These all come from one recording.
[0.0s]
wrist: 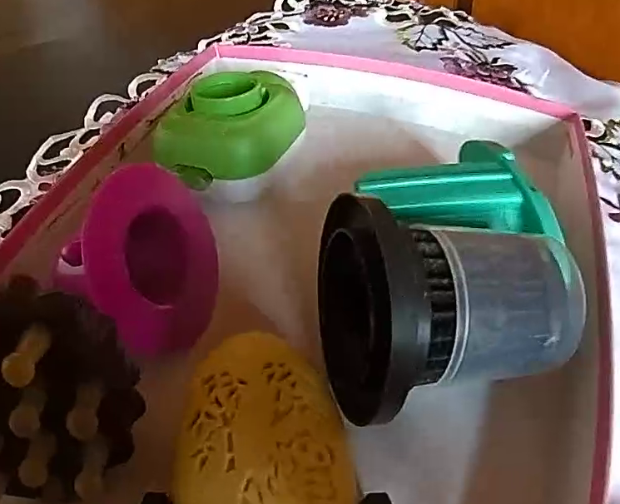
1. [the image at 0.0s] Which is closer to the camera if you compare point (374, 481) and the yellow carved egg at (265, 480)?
The yellow carved egg at (265, 480)
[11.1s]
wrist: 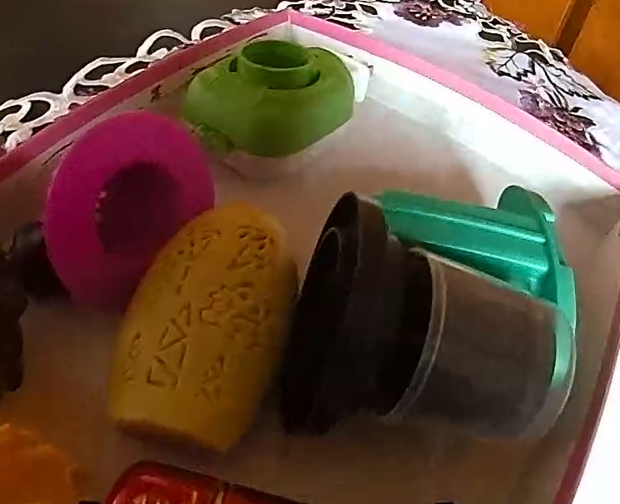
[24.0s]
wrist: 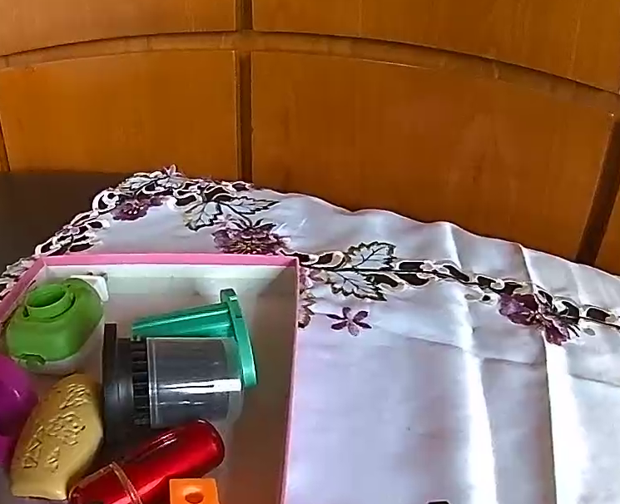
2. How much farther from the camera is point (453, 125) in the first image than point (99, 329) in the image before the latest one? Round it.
4 inches
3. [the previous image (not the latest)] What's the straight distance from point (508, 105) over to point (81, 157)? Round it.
Around 7 inches
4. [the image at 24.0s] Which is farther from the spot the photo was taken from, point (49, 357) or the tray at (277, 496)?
Point (49, 357)
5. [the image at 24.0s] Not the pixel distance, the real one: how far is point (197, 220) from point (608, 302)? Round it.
Around 14 inches
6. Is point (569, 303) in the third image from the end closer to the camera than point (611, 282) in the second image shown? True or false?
True
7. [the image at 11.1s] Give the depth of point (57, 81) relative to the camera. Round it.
Around 9 inches
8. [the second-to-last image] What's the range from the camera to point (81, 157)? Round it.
Around 5 inches
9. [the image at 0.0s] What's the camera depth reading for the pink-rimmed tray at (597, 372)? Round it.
Around 5 inches
